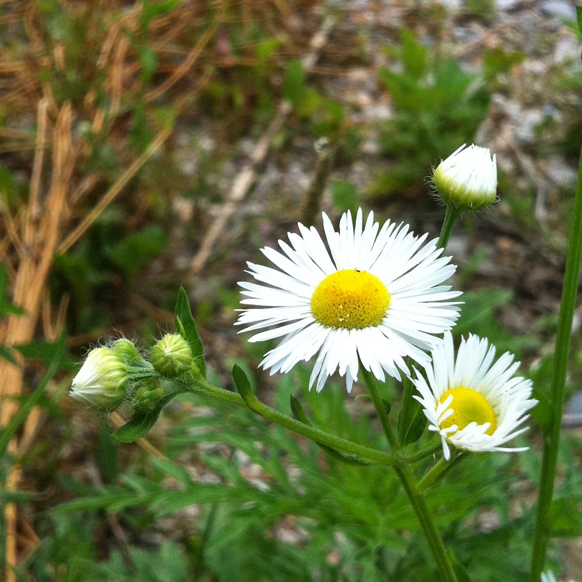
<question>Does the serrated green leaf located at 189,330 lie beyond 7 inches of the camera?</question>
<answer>no</answer>
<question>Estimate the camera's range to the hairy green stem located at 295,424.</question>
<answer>7.8 centimeters, roughly.</answer>
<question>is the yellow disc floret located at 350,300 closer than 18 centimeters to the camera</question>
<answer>yes</answer>
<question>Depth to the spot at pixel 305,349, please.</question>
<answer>Depth: 8.2 centimeters.</answer>
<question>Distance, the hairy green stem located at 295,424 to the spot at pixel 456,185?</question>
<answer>About 2.5 centimeters.</answer>
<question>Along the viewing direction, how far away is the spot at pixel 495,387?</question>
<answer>8.2 centimeters from the camera.</answer>
